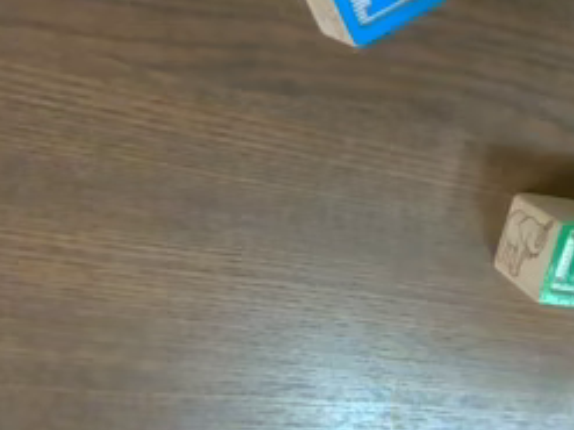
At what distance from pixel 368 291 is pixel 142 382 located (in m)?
0.084

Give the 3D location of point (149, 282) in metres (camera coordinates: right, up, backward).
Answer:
(-0.044, -0.022, -0.247)

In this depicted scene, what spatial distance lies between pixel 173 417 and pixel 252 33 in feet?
0.440

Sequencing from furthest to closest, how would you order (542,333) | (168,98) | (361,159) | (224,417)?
1. (542,333)
2. (224,417)
3. (361,159)
4. (168,98)

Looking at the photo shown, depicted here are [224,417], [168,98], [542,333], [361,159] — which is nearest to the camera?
[168,98]

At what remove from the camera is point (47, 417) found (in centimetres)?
25.4

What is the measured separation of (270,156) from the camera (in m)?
0.243

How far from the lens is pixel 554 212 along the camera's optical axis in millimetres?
254

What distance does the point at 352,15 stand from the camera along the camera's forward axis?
203 mm

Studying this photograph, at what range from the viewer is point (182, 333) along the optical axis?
0.256 meters

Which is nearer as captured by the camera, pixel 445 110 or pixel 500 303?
pixel 445 110

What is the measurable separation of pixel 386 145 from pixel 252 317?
74 millimetres

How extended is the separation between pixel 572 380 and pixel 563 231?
3.72 inches

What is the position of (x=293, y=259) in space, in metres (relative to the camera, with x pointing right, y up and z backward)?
(0.003, -0.015, -0.257)

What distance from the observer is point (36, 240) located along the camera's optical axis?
23.3cm

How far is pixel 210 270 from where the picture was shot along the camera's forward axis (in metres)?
0.251

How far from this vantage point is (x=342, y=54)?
0.780 feet

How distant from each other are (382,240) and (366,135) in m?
0.039

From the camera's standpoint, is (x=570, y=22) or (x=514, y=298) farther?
(x=514, y=298)

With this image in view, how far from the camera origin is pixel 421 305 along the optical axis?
277 millimetres

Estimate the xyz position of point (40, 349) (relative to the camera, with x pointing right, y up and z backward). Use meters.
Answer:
(-0.079, -0.043, -0.245)

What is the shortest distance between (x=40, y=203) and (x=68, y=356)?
0.175 feet

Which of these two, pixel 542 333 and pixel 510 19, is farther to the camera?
pixel 542 333
